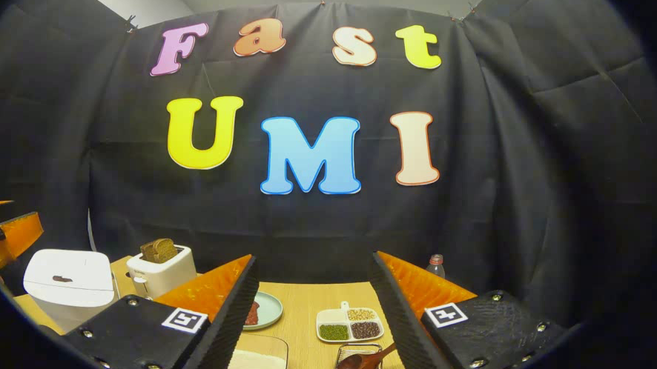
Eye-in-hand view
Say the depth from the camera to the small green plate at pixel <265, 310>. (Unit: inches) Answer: 21.8 inches
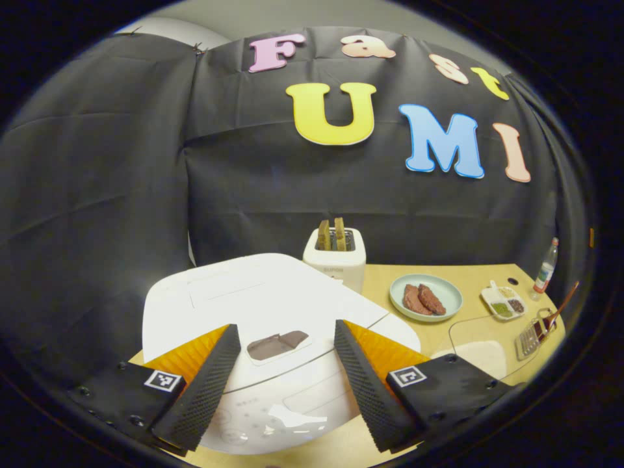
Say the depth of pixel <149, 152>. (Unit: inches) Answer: 23.7 inches
